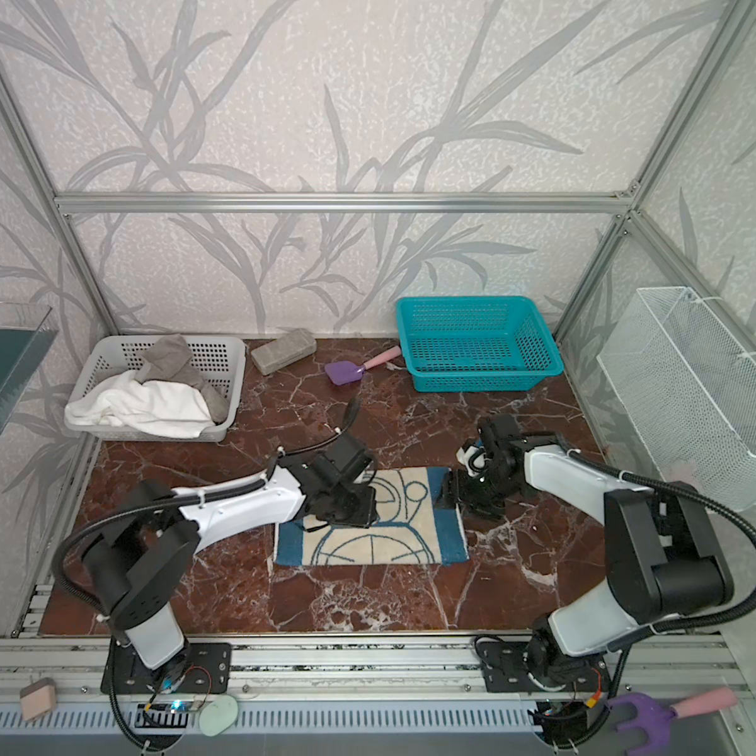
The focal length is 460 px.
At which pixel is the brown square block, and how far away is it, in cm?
(38, 699), 71.1 cm
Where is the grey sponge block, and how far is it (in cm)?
(297, 344), 119.1 cm
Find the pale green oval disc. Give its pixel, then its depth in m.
(217, 715), 0.703 m
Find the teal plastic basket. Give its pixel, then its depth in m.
(449, 343), 1.234 m
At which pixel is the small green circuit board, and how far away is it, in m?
(176, 706), 0.727 m
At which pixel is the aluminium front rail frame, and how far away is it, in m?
(16, 695), 0.719 m
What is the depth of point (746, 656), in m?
0.758
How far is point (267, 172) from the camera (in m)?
0.946
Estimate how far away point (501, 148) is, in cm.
91.7
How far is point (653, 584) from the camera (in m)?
0.454
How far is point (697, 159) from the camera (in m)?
0.838
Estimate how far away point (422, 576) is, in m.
0.857
